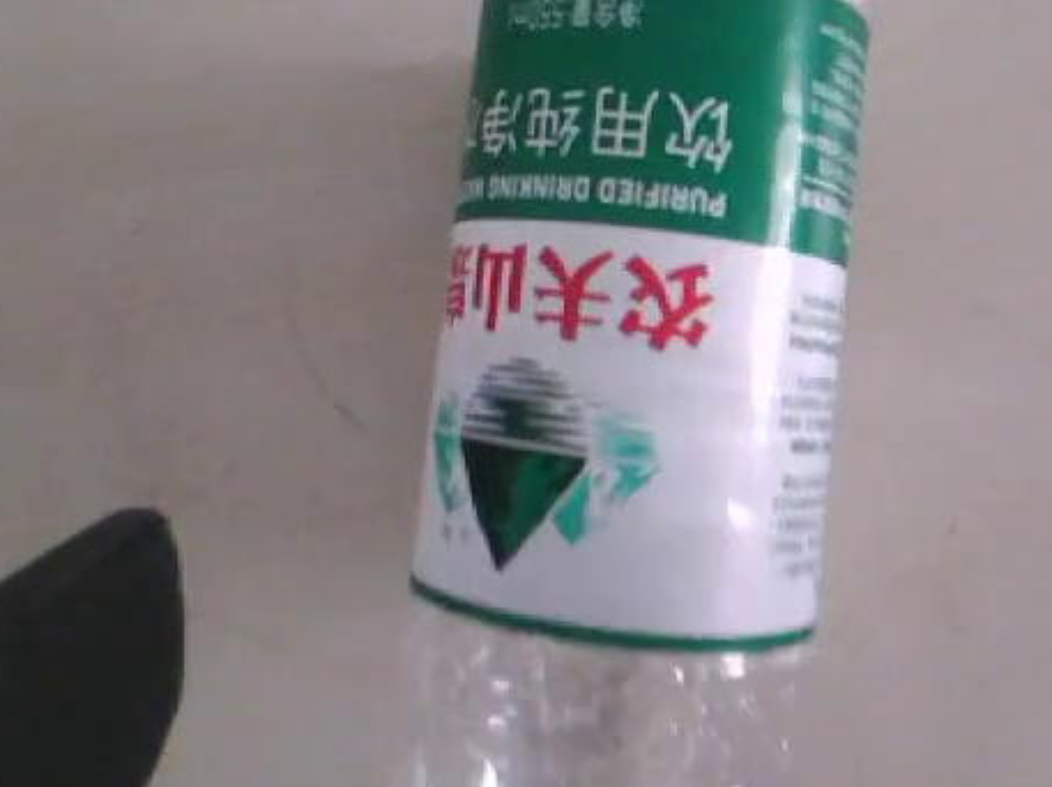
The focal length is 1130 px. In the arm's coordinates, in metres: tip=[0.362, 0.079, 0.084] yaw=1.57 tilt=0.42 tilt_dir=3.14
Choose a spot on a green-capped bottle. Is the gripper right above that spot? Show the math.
Green-capped bottle: at (631, 355)
Going straight down, the gripper lands at: (653, 546)
Gap right in the picture ≈ -0.003 m
Gap up in the picture ≈ 0.025 m
Picture right, in the arm's axes = (cos(yaw), sin(yaw)) = (cos(1.57), sin(1.57)) = (0.001, 1.000)
Picture up, in the arm's axes = (-sin(yaw), cos(yaw)) = (-1.000, 0.001)
Move = gap right × picture right + gap up × picture up = -0.003 × (0.001, 1.000) + 0.025 × (-1.000, 0.001) = (-0.025, -0.003) m
New position = tip + move = (0.362, 0.079) + (-0.025, -0.003) = (0.337, 0.076) m
Length of the move = √((-0.025)² + (-0.003)²) = 0.025 m
Lined up (within 0.02 m)? 0.025 ≥ 0.02, so no
